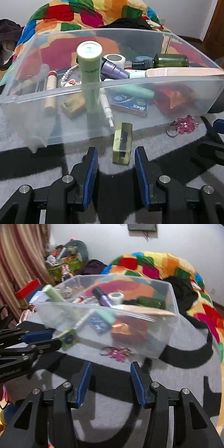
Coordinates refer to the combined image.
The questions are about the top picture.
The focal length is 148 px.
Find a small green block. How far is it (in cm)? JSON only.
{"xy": [122, 143], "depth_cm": 13.2}
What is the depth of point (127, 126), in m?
0.14
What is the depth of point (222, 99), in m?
0.24
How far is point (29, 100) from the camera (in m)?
0.09
